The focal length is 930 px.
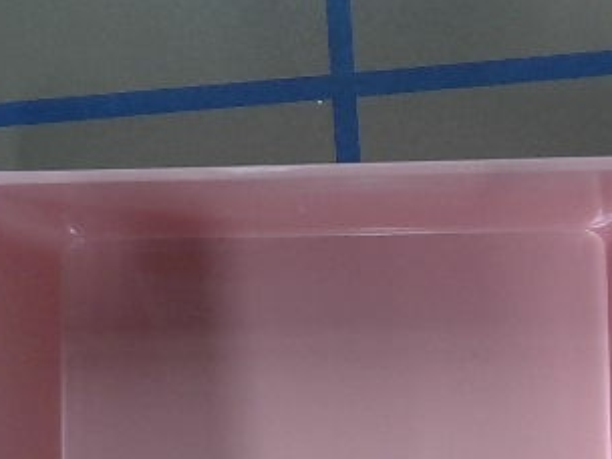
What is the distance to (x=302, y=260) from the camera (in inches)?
15.00

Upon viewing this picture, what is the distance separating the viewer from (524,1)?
39.1cm

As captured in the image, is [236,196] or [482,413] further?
[482,413]

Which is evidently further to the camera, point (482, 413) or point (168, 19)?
point (168, 19)

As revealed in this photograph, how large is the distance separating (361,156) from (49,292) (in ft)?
0.455

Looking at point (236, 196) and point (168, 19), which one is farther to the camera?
point (168, 19)

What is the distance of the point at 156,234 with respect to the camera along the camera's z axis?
0.379 meters

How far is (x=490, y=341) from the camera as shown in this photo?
37.4 cm

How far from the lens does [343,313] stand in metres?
0.378

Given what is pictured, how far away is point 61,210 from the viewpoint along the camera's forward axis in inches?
13.02

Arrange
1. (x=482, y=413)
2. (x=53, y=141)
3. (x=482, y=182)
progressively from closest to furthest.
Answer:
1. (x=482, y=182)
2. (x=482, y=413)
3. (x=53, y=141)

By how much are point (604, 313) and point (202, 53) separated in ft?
0.645

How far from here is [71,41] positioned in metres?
0.399

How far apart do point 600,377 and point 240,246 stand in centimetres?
15.5

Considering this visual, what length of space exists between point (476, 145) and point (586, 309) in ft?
0.262

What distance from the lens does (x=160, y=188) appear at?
299mm

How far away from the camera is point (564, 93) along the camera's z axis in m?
0.387

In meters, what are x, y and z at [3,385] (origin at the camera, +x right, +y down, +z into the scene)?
(-0.108, 0.056, 0.328)

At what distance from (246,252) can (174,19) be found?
10.4 cm

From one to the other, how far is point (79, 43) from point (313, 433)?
0.191m

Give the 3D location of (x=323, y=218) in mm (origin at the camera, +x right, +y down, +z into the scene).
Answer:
(6, -4, 354)

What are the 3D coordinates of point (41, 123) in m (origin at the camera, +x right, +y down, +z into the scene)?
(-0.112, -0.044, 0.397)

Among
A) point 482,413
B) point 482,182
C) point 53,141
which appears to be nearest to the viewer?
point 482,182
